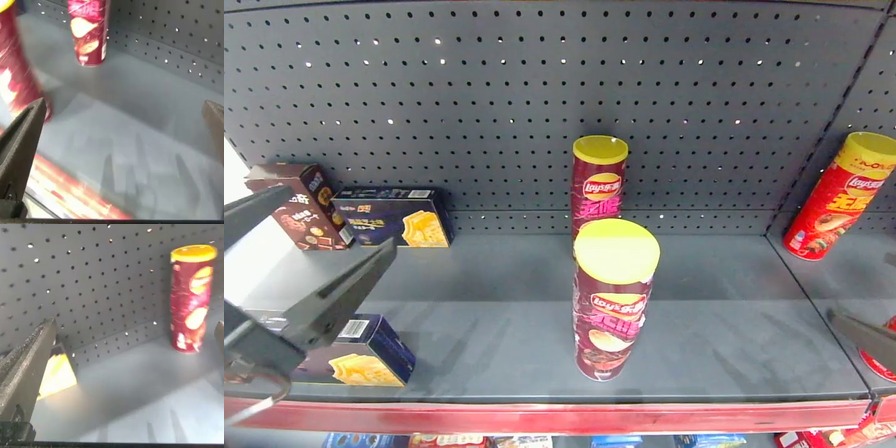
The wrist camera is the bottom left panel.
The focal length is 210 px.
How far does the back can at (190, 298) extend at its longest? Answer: around 21 cm
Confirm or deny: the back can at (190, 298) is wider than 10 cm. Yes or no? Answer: no
